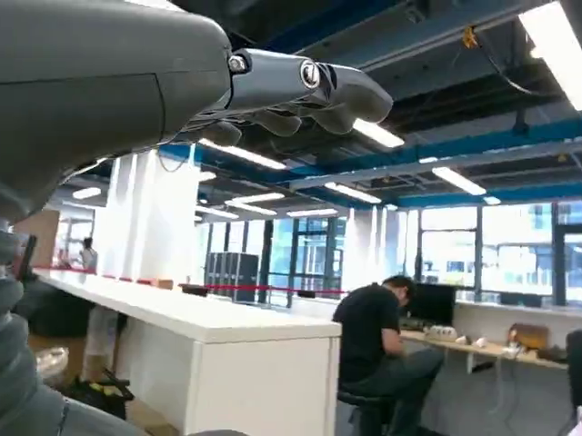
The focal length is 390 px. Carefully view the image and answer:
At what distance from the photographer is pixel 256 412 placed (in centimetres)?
40.6

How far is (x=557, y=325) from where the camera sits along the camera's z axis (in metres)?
2.019

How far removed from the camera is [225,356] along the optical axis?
1.270ft

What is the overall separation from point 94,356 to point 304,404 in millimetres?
627

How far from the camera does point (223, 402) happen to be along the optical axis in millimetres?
383

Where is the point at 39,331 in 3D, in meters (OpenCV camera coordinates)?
(-0.585, 0.265, 0.894)

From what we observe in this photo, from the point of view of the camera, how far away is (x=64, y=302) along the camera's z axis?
906 millimetres

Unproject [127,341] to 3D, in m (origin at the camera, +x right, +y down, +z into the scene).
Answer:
(-0.393, 0.298, 0.930)

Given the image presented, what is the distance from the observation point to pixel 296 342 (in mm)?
444

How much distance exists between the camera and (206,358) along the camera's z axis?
374 millimetres

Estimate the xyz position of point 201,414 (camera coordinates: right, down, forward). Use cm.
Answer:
(-8.5, 18.8, 36.8)

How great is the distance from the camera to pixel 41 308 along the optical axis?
90.4cm

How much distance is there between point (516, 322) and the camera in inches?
84.82
